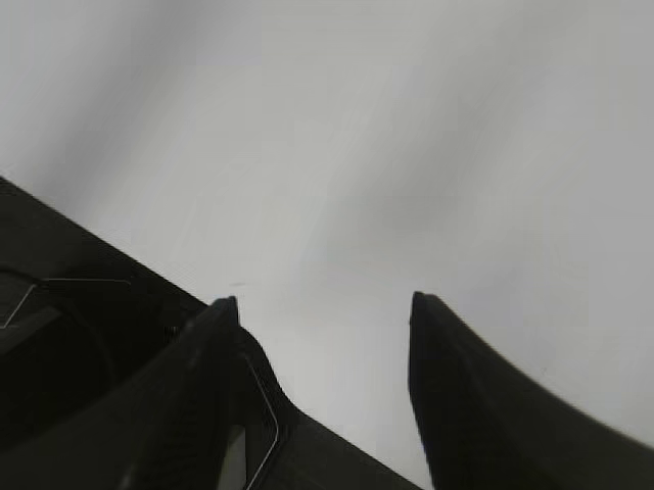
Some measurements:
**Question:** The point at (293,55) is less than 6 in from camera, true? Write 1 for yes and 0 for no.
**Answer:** 0

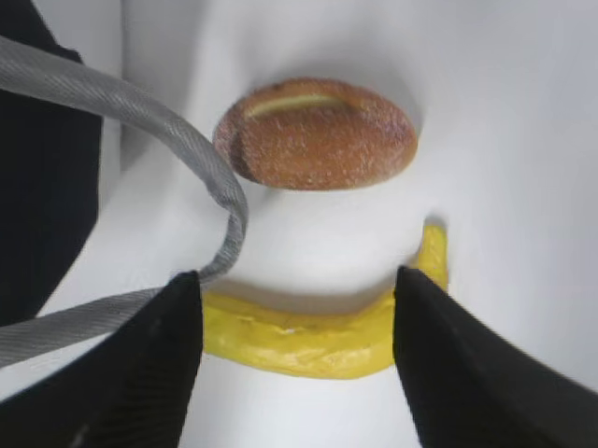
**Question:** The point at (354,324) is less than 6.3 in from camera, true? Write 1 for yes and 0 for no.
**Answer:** 0

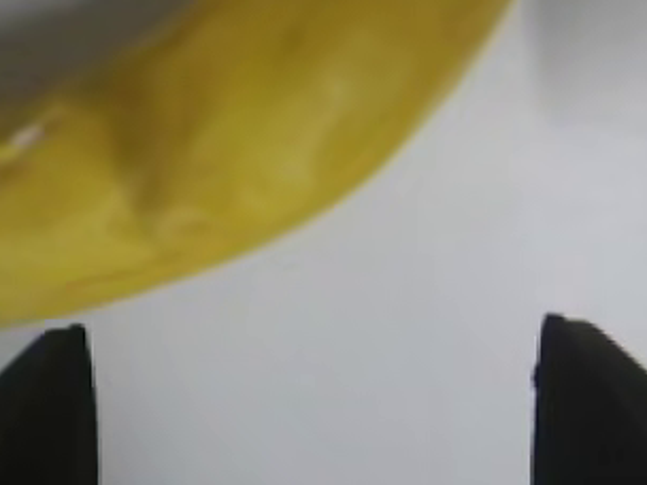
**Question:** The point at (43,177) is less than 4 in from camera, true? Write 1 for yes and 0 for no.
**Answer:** 0

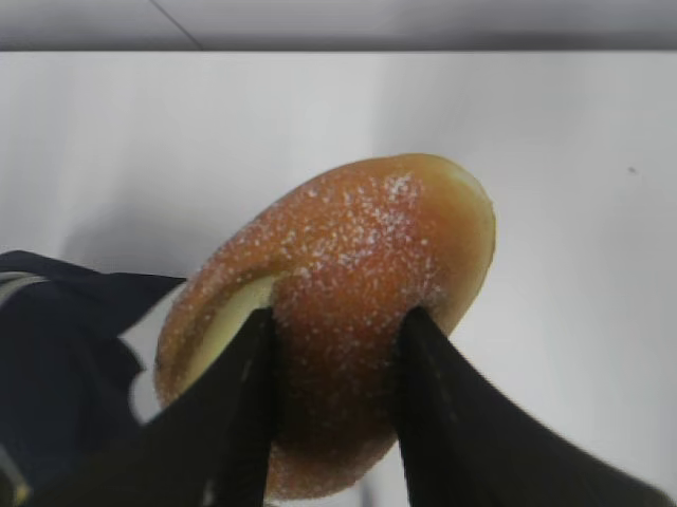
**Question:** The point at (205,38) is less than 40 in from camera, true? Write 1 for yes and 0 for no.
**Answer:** 1

